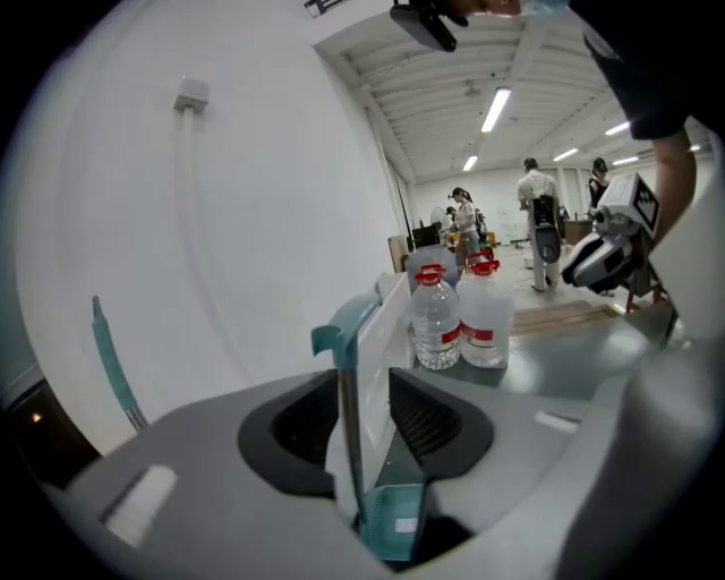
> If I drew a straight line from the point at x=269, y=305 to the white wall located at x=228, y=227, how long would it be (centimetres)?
~21.7cm
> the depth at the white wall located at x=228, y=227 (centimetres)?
Roughly 32.2cm from the viewpoint.
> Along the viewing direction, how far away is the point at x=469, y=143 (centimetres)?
Depth: 281.8cm.
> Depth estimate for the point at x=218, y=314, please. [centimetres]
Looks like 29.3cm.
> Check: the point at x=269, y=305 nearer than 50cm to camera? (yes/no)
Yes
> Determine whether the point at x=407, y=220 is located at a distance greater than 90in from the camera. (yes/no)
Yes
